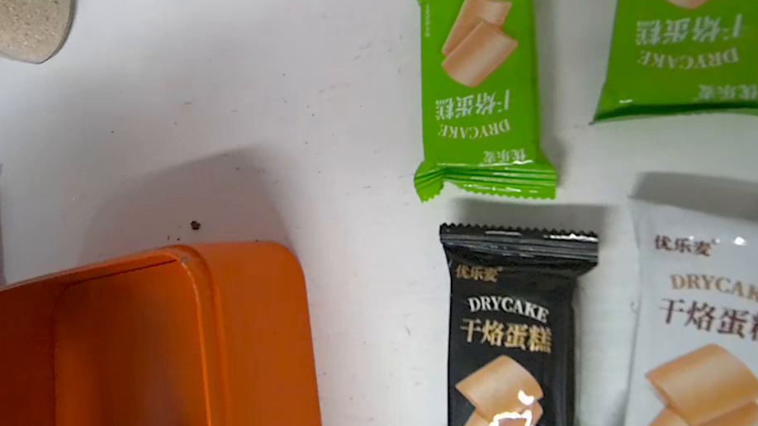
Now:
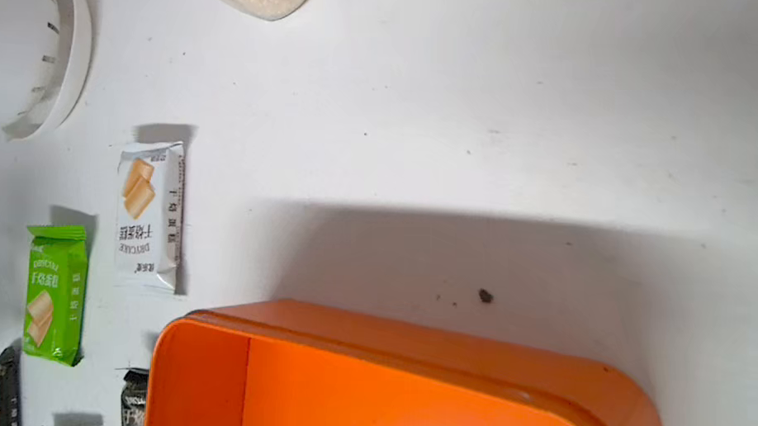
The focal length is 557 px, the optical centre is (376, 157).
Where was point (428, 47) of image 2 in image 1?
[143, 54]
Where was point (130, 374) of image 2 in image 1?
out of view
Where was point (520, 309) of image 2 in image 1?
[215, 225]
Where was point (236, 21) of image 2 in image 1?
[20, 71]
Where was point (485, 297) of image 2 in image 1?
[195, 226]
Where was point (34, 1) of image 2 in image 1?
out of view
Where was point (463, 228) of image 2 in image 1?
[177, 179]
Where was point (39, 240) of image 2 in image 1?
out of view
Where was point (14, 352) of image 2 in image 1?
out of view
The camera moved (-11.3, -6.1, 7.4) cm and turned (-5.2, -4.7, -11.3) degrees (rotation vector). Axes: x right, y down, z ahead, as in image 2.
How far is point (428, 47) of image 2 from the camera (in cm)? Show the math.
Match in image 1: (143, 54)
Lens distortion: small
Without the rotation = (143, 54) rotated by (5.2, 4.7, 11.3) degrees = (219, -35)
Parallax in x = 219 - 428 = -209 px
Pixels from centre = 219 - 376 = -157 px
Depth = (focal length * move right - pixels from centre * move ahead) / parallax = (557 * (-11.3) - (-157) * 7.4) / (-209) = (-6294.1 - (-1161.8)) / (-209) = -5132.3 / (-209) = 24.6 cm
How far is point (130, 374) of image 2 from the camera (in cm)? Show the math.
Match in image 1: out of view, so can't triangulate
Estimated depth ~ 29.1 cm
